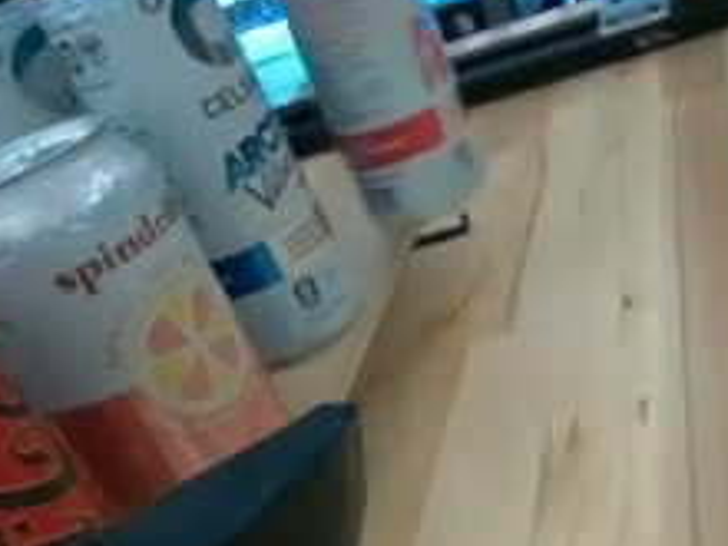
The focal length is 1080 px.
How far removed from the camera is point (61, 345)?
30.7 centimetres

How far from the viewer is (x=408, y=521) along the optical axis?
0.377 m

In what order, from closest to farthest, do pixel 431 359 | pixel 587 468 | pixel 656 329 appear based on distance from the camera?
pixel 587 468 < pixel 656 329 < pixel 431 359

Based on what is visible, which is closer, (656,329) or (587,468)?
(587,468)

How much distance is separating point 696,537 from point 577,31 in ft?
1.609

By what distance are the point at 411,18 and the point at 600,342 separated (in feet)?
0.489

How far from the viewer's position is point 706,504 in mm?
317

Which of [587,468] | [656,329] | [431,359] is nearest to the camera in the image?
[587,468]

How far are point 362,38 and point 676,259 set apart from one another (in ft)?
0.529

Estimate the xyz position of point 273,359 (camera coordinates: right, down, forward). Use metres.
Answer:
(-0.032, 0.032, 0.420)

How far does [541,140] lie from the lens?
63.2cm

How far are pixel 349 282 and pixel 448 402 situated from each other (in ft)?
0.202

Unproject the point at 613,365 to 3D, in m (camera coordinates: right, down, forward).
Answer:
(0.096, 0.036, 0.403)

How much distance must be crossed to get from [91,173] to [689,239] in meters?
0.262

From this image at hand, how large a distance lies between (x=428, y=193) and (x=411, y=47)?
0.060 meters

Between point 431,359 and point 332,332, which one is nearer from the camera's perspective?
point 332,332

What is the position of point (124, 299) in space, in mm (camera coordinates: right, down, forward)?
(-63, 7, 309)

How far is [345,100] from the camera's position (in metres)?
0.434

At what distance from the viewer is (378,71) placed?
426 millimetres

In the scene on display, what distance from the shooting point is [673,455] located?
0.343m

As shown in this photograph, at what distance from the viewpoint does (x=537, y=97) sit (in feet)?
2.290

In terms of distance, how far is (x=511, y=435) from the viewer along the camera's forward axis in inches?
15.44
